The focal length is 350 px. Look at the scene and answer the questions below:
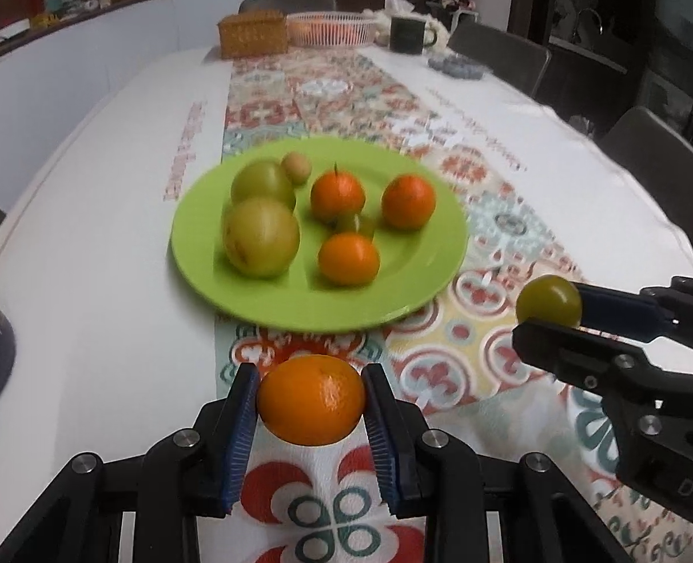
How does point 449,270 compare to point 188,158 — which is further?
point 188,158

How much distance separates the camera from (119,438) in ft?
0.494

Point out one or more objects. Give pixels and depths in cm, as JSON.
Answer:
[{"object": "orange", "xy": [311, 399], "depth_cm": 10.0}]

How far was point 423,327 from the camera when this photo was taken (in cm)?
21.3

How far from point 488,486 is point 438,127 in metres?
0.436

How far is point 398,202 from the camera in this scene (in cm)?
24.2

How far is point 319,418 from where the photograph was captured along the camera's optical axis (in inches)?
3.90

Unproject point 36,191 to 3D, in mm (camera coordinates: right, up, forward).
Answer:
(-399, 121, 314)

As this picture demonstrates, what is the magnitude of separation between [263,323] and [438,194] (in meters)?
0.178

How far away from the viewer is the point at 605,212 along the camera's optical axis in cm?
32.8

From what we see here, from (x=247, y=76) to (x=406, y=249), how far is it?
525 millimetres

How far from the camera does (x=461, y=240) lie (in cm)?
23.6

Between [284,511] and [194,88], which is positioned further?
[194,88]

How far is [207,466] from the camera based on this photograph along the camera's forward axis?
69 millimetres

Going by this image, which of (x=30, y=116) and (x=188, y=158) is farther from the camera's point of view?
(x=30, y=116)

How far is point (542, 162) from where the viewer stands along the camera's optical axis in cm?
38.4

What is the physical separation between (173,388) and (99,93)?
71.88 inches

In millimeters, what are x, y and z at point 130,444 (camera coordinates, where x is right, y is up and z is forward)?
(-115, -90, 149)
